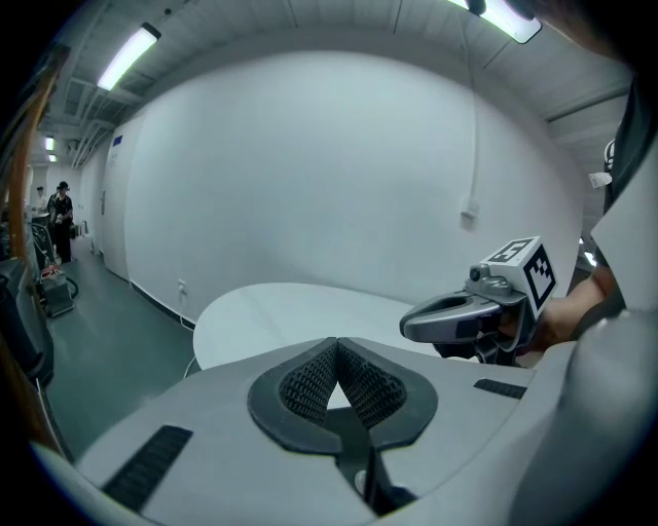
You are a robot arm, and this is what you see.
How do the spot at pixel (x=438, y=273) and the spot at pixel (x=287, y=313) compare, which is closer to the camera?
The spot at pixel (x=287, y=313), I think.
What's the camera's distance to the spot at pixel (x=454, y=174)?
62.3 cm, roughly.
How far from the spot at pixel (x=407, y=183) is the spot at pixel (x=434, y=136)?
Best guess: 33.1 cm.
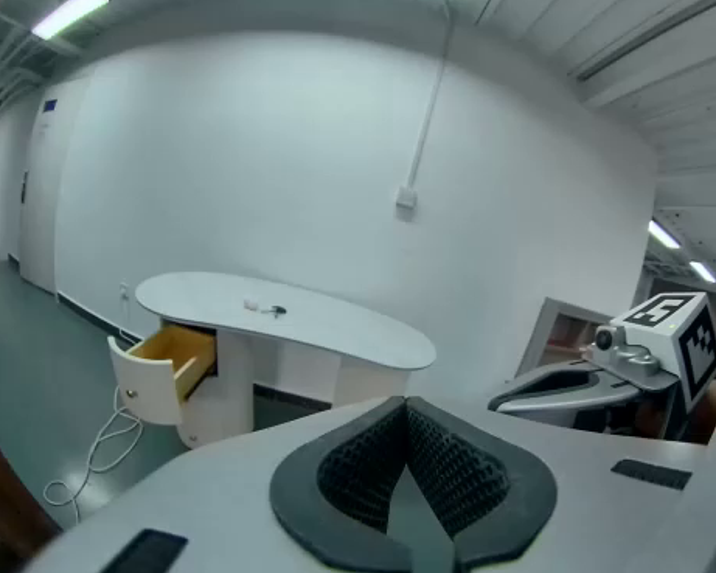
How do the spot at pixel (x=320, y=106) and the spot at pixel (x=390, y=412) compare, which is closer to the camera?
The spot at pixel (x=390, y=412), I think.
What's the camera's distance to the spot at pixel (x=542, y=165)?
101.2 cm, roughly.
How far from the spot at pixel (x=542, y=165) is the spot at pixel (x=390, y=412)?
Best guess: 159.0 cm.
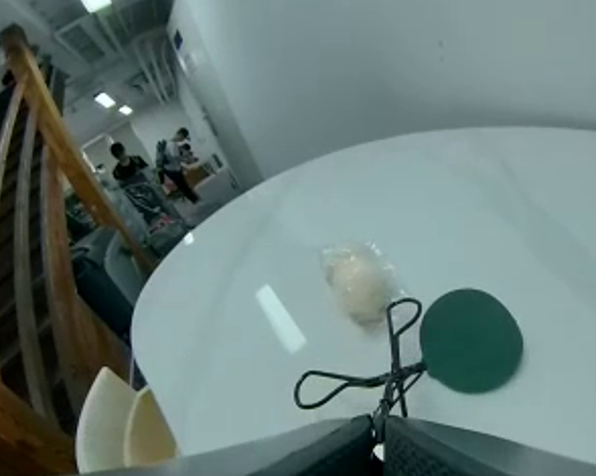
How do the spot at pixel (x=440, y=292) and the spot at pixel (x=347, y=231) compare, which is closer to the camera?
The spot at pixel (x=440, y=292), I think.
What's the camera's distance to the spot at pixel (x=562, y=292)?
14.0 cm, roughly.
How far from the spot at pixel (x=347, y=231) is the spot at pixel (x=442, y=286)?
Best guess: 14.6 cm.
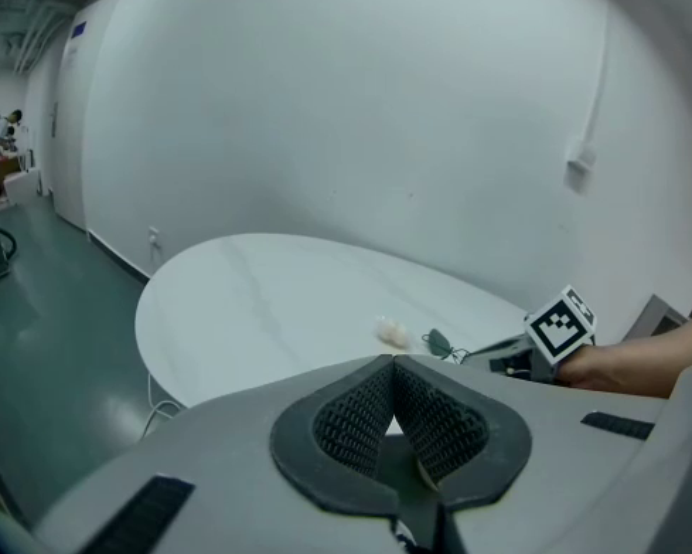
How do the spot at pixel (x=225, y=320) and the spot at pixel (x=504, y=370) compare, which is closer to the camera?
The spot at pixel (x=504, y=370), I think.
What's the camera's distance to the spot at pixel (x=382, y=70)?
46.8 cm, roughly.
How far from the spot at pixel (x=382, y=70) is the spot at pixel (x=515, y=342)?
Best guess: 77.8 cm.
